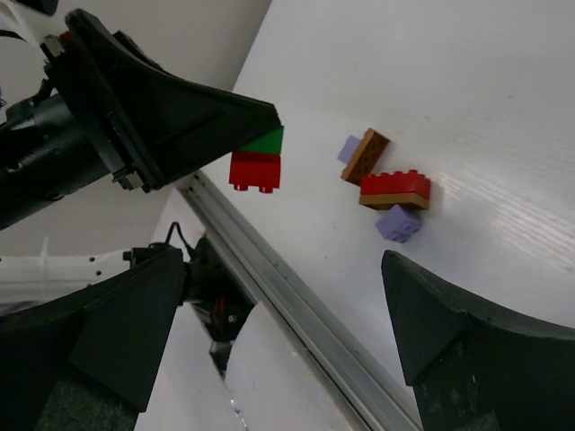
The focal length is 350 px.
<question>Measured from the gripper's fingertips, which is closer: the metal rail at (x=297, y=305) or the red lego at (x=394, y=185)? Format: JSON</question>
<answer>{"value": "red lego"}</answer>
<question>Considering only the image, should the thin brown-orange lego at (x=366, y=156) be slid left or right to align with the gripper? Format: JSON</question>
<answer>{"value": "left"}</answer>
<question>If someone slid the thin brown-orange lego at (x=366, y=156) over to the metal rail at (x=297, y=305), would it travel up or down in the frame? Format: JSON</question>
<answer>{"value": "down"}</answer>
